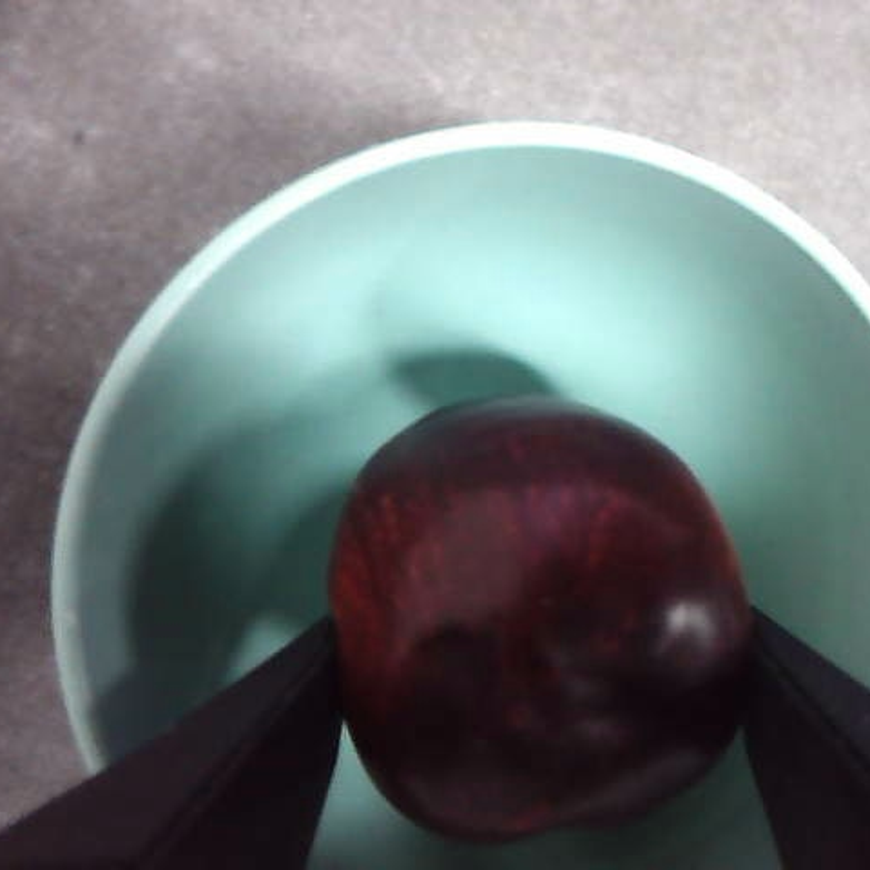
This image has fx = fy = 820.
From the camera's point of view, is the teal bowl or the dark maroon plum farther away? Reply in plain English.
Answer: The teal bowl, I'd say.
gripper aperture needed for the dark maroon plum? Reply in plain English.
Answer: 52 millimeters or so.
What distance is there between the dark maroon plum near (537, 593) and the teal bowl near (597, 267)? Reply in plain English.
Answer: Around 62 millimeters.
